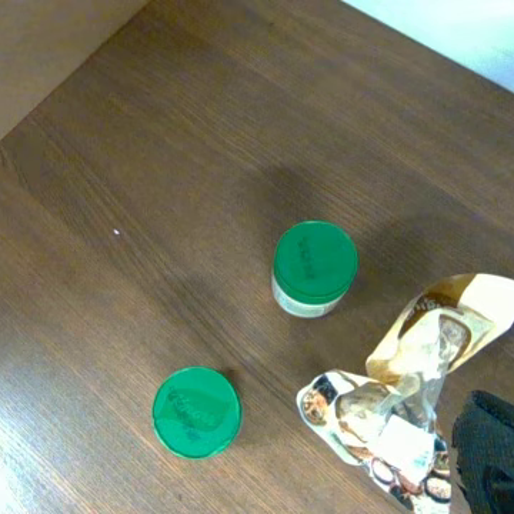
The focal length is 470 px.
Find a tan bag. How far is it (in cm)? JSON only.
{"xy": [451, 321], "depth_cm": 37.5}
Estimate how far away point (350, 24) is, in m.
0.557
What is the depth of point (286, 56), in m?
0.550
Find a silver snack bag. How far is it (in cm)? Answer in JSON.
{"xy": [373, 427], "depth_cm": 35.3}
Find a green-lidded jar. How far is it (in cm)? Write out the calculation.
Position in the image: (196, 414)
Edges: (197, 366), (197, 459)
Apparent span = 459 - 366 = 93 px
Actual span ≈ 6.6 cm
Depth = focal length * actual span / apparent span = 470 * 6.6 / 93 = 33.4 cm
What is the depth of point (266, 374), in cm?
42.9
